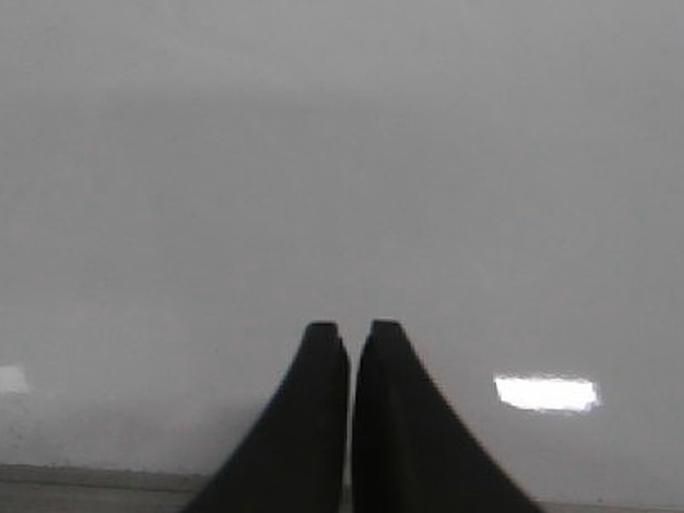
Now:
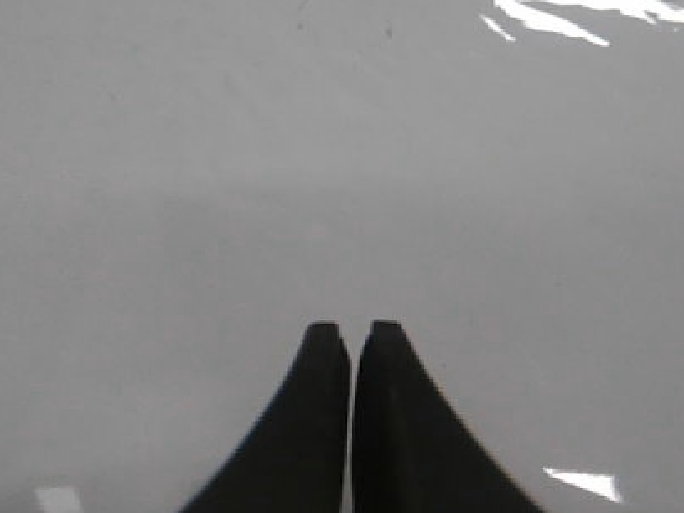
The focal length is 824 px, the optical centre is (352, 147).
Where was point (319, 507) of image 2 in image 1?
on the gripper
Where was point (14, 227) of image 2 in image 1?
out of view
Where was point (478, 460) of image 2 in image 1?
on the gripper
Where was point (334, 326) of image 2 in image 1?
on the gripper
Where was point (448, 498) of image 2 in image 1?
on the gripper
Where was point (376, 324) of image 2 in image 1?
on the gripper
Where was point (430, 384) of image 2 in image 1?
on the gripper
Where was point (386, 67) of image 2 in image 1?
out of view
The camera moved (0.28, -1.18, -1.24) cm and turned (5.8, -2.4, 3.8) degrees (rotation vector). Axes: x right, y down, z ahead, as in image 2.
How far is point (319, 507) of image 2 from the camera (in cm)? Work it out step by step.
Same point in image 1: it moves with the camera, so can't triangulate
Estimated depth ≈ 7.1 cm
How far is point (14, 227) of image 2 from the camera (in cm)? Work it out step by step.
Same point in image 1: out of view, so can't triangulate
Estimated depth ≈ 18.0 cm
